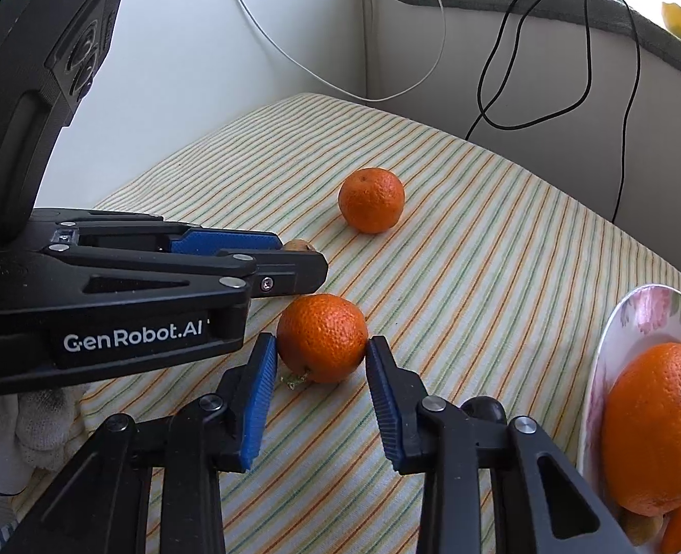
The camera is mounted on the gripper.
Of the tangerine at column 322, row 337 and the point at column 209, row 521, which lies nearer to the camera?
point at column 209, row 521

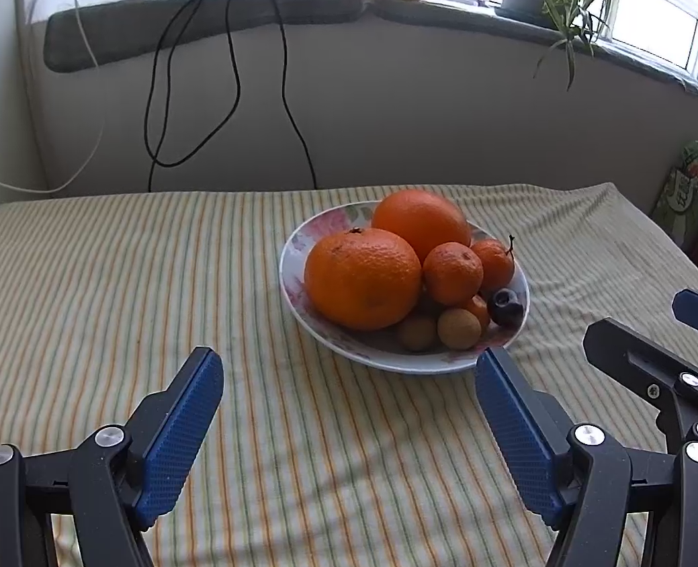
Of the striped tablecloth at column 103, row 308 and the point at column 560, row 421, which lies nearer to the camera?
point at column 560, row 421

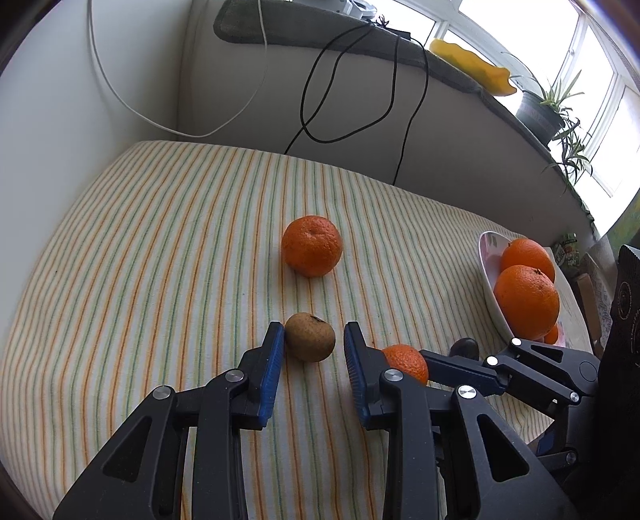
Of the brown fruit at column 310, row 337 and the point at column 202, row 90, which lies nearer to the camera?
brown fruit at column 310, row 337

